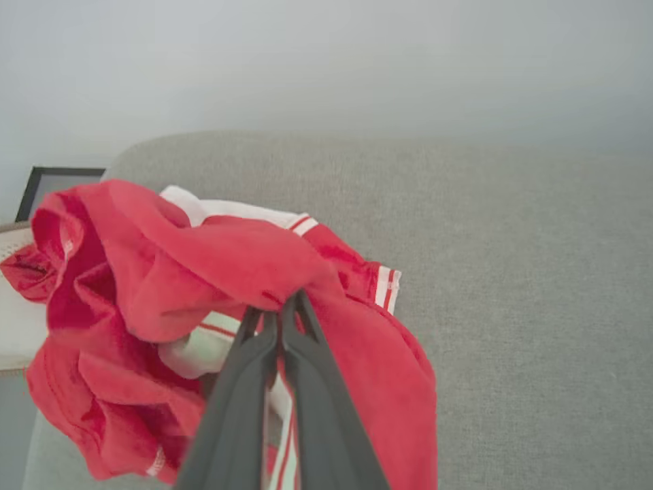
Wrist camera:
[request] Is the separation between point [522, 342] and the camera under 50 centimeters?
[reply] yes
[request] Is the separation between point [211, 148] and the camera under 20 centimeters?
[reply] no
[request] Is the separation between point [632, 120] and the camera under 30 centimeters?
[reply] no
